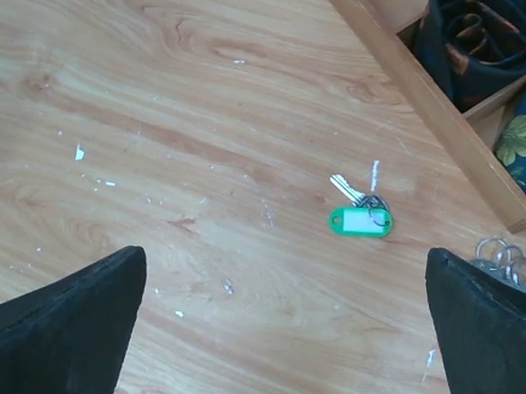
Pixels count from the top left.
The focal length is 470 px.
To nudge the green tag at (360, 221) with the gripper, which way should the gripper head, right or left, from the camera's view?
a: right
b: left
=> a
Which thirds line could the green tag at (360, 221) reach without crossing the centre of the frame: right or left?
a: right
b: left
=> a
